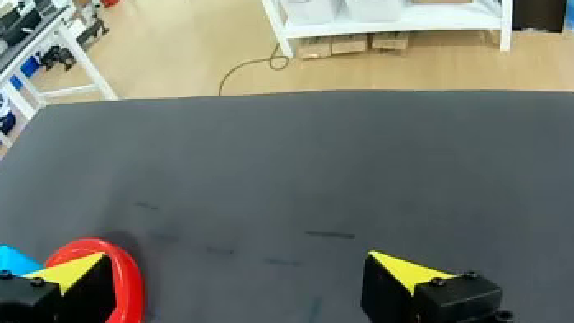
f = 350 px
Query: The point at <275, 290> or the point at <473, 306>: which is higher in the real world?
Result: point at <473, 306>
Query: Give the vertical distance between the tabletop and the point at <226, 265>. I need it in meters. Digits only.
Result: 0.000
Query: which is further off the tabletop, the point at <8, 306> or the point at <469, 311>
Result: point at <8, 306>
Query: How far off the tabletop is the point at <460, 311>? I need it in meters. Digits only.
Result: 0.190
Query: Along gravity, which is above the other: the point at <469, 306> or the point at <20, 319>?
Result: point at <20, 319>
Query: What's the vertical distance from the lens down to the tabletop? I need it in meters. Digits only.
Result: 0.275
